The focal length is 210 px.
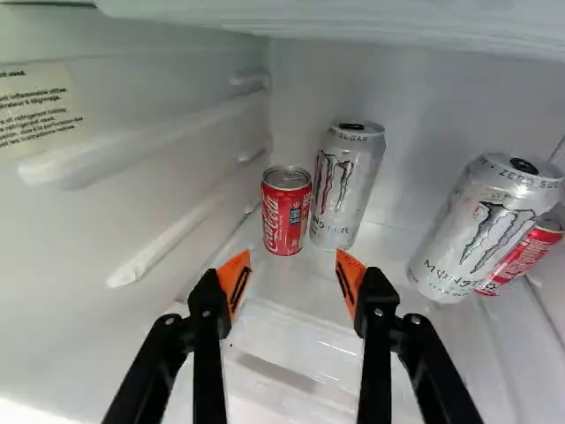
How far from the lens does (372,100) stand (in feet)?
0.832

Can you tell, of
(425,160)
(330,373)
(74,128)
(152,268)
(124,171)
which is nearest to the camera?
(74,128)

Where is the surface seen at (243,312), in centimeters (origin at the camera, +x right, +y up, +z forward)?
(-8.8, -16.5, 38.2)

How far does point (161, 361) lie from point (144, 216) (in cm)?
10.7

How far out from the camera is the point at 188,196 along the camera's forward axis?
0.199 metres

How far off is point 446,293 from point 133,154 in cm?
30.2

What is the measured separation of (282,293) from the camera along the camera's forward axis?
39.6 centimetres

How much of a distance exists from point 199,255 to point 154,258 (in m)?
0.063

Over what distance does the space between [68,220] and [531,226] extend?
31.4cm

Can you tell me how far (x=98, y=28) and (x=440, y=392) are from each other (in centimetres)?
23.6

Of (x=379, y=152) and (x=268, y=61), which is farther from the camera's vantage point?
(x=268, y=61)

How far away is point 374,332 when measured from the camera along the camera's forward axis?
0.360ft

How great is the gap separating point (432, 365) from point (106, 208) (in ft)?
0.656

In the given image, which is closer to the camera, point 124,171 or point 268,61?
point 124,171

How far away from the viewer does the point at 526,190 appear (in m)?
0.144

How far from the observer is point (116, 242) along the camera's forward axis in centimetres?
14.4

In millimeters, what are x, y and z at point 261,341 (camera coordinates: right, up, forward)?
(-51, -204, 357)

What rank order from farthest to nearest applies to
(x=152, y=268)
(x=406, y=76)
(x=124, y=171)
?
1. (x=406, y=76)
2. (x=152, y=268)
3. (x=124, y=171)

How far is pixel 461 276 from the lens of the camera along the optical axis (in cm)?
19.7

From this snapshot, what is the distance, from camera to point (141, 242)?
0.163 meters

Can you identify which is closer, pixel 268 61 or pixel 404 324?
pixel 404 324

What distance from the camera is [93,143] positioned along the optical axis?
116 millimetres

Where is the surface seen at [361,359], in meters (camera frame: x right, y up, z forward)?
(0.114, -0.226, 0.341)
